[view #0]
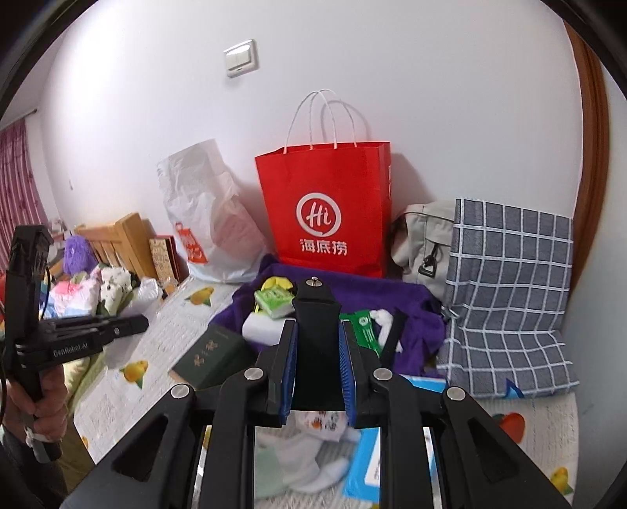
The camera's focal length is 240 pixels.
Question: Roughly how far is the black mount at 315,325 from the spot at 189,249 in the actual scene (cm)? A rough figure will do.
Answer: Estimated: 47 centimetres.

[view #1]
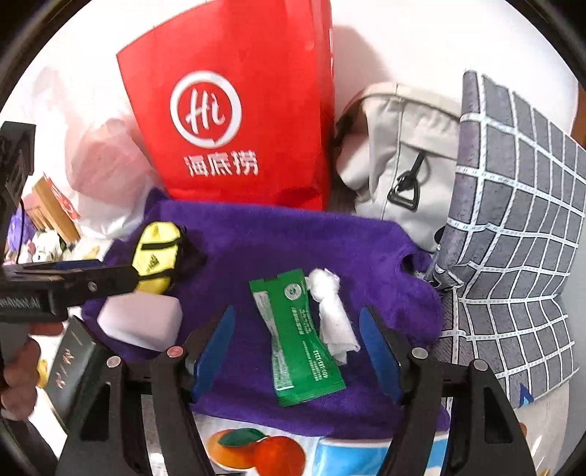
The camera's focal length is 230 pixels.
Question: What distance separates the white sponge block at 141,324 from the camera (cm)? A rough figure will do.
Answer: The depth is 16 centimetres.

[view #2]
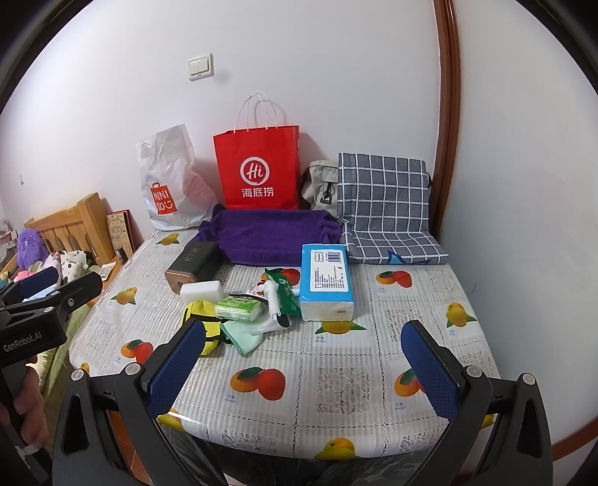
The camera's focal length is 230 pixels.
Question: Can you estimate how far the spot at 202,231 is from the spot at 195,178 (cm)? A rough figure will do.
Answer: Somewhere around 17 centimetres.

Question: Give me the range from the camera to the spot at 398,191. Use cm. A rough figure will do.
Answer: The camera is 58 centimetres from the spot at 398,191.

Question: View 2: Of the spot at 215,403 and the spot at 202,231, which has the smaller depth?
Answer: The spot at 215,403 is nearer the lens.

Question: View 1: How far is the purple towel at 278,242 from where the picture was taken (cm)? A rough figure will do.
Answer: The depth is 25 centimetres.

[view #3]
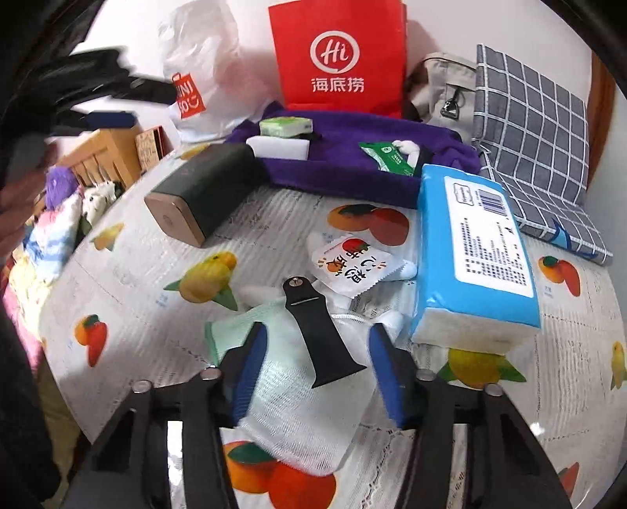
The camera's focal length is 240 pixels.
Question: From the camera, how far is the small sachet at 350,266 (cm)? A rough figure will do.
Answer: 18 centimetres.

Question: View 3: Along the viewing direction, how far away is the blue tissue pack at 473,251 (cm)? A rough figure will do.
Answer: 13 centimetres.

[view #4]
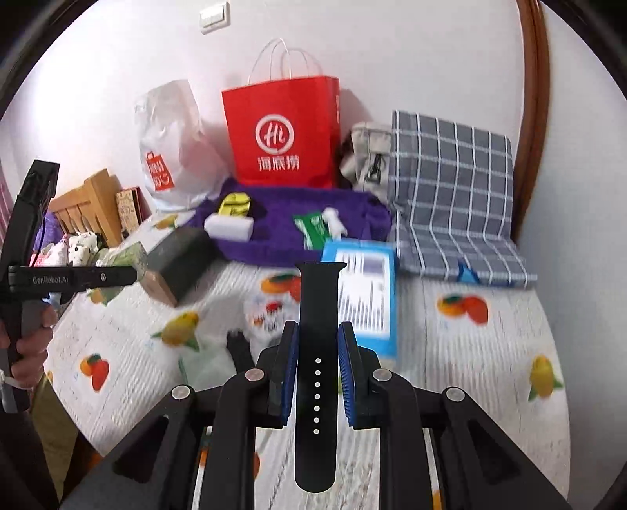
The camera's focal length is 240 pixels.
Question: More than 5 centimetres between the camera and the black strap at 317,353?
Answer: Yep

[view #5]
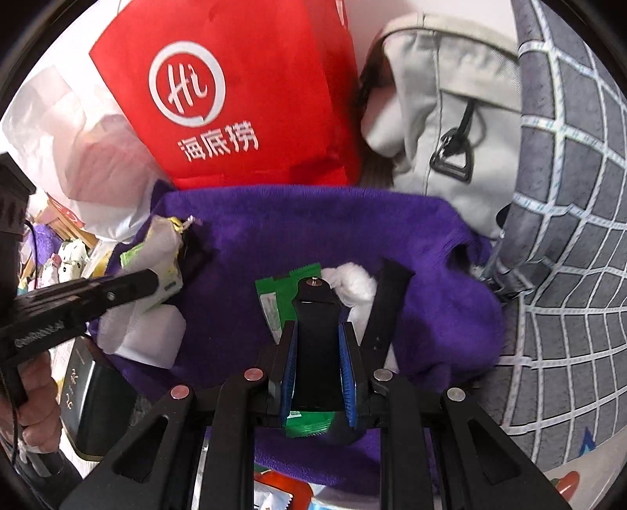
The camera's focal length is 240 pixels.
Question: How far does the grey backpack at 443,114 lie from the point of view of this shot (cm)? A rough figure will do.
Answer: Close to 13 centimetres.

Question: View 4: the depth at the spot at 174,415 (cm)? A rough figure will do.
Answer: 5 centimetres, roughly.

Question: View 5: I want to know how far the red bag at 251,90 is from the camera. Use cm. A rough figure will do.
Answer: It's roughly 14 centimetres from the lens.

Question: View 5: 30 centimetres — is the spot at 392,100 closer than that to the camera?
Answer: Yep

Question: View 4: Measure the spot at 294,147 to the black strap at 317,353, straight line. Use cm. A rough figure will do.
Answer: roughly 44 centimetres

